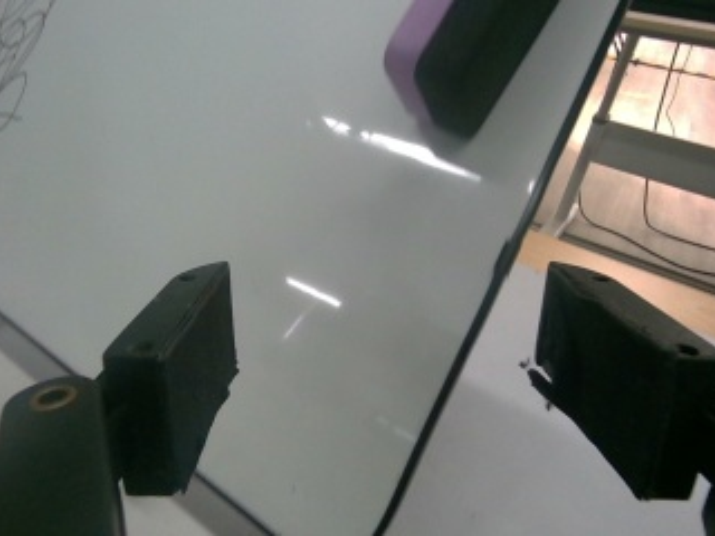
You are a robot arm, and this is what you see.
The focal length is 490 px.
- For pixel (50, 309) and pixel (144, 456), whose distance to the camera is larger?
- I'd go with pixel (50, 309).
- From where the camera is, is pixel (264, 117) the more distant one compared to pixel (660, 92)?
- no
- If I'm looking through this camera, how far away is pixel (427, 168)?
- Looks like 8.0 inches.
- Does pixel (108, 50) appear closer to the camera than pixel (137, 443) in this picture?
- no
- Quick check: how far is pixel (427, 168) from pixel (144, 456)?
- It comes to 6.3 inches.
